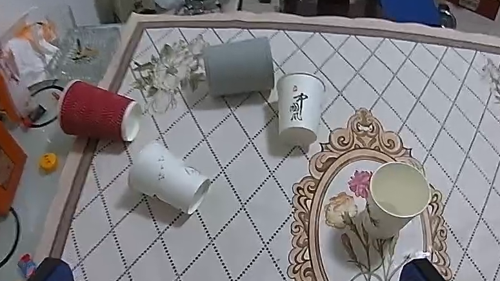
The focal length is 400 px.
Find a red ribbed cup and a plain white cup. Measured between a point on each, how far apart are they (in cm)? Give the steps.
Red ribbed cup: at (97, 109), depth ≈ 55.5 cm
Plain white cup: at (167, 177), depth ≈ 49.0 cm
Difference across the image ≈ 14.8 cm
Depth difference = 55.5 − 49.0 = 6.5 cm
Total distance = √(difference across the image² + depth difference²) = √(14.8² + 6.5²) = 16.2 cm
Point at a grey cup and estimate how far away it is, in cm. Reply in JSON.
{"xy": [238, 66], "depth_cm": 58.7}
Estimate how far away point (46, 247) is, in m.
0.501
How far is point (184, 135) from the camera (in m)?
0.601
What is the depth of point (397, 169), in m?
0.438
